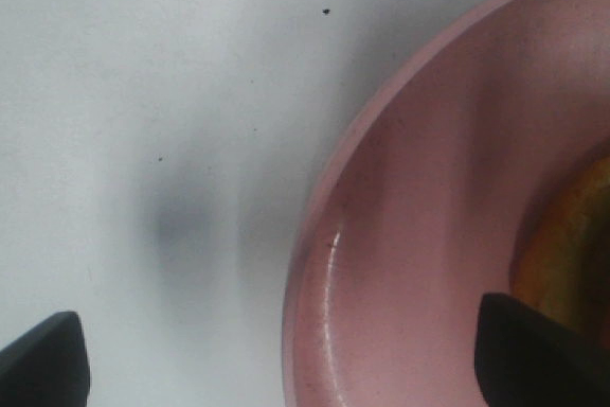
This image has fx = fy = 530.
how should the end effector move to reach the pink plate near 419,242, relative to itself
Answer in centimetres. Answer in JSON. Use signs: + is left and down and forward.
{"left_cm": -4.6, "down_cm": -0.2, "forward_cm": 4.6}
